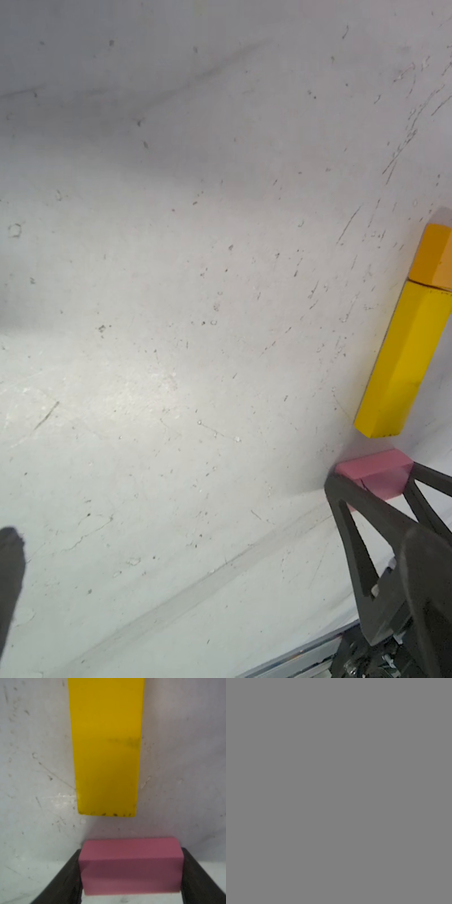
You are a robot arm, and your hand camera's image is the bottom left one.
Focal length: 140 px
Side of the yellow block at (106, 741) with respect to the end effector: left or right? Left
